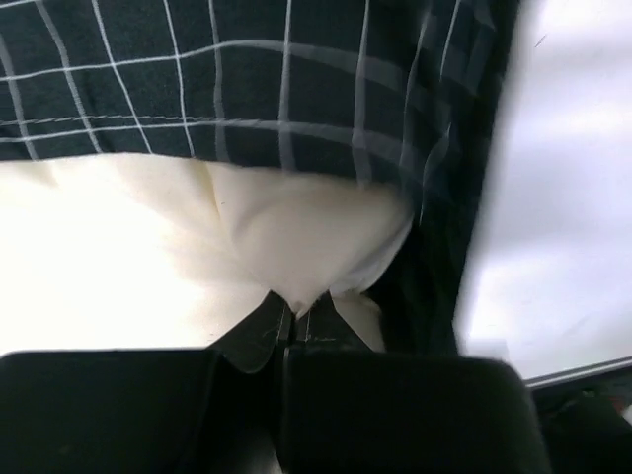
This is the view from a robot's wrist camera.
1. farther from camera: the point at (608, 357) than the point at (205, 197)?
yep
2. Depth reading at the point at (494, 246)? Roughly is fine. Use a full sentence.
From the look of it, the point at (494, 246) is 13 inches from the camera.
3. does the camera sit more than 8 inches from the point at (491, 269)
yep
